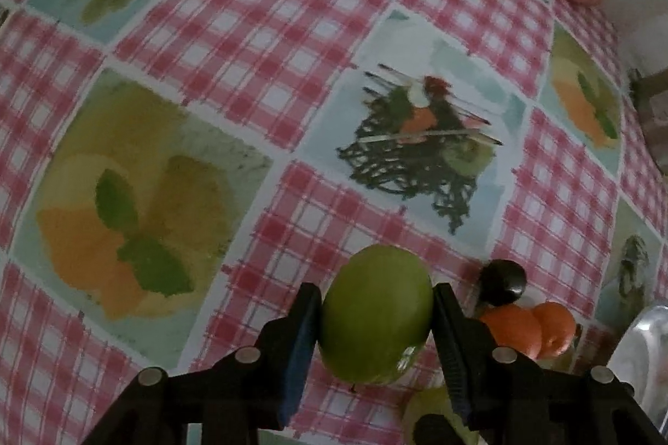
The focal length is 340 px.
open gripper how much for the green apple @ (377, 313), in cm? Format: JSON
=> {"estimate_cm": 3.6}
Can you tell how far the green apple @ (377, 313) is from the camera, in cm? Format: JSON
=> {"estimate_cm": 9.9}
